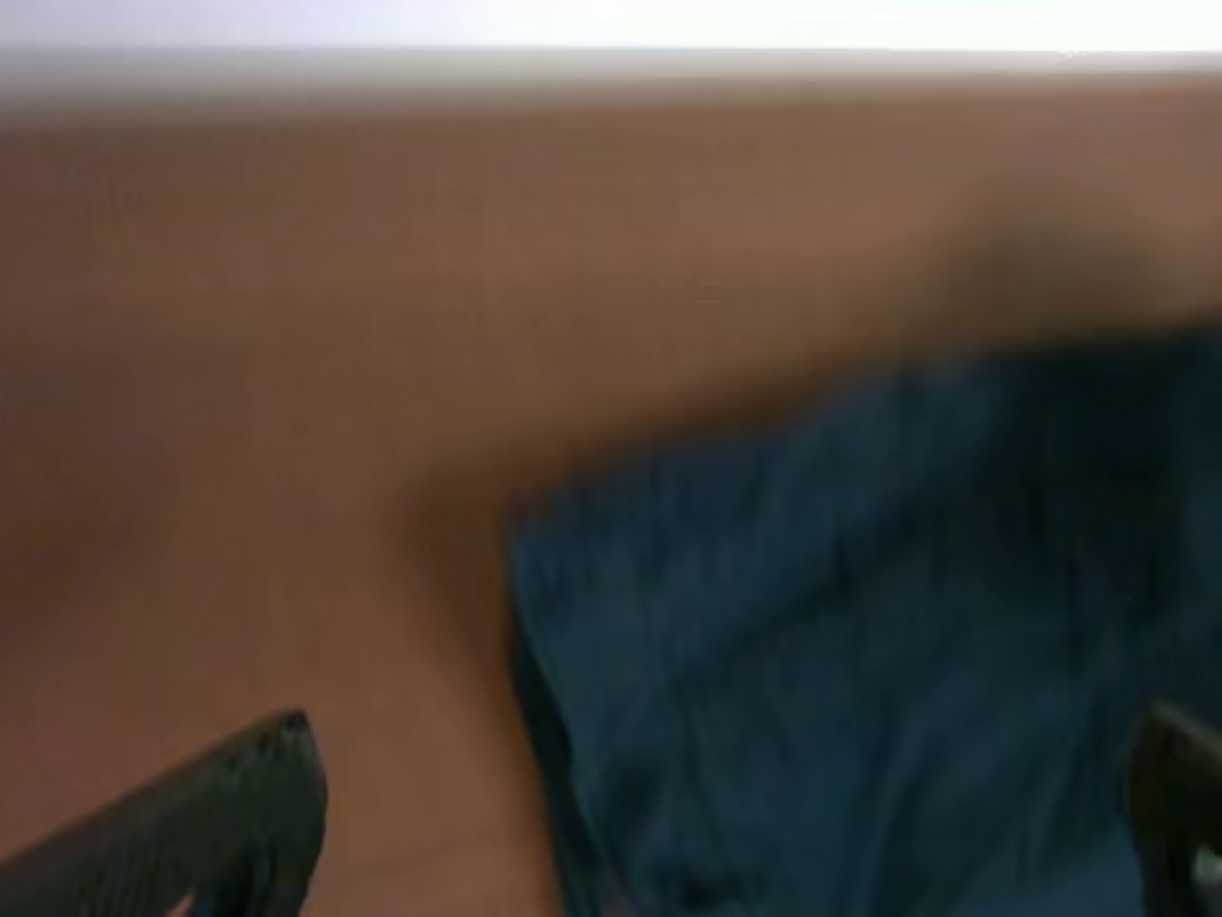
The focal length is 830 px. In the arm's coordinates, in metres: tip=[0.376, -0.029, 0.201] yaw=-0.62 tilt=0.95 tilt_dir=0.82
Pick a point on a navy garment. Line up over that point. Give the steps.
Navy garment: at (869, 607)
Where the gripper would land: (609, 840)
Error right in the image: about 0.095 m
Error up in the image: about 0.085 m
Image right, in the arm's axes = (cos(yaw), sin(yaw)) = (cos(-0.62), sin(-0.62)) = (0.814, -0.581)
Image up, in the arm's axes = (-sin(yaw), cos(yaw)) = (0.581, 0.814)
Move = error right * image right + error up * image up = 0.095 * (0.814, -0.581) + 0.085 * (0.581, 0.814) = (0.127, 0.014) m
New position = tip + move = (0.376, -0.029) + (0.127, 0.014) = (0.503, -0.015) m
Length of the move = sqrt(0.127^2 + 0.014^2) = 0.128 m
Lined up to begin with (within 0.02 m)? 0.128 >= 0.02, so no
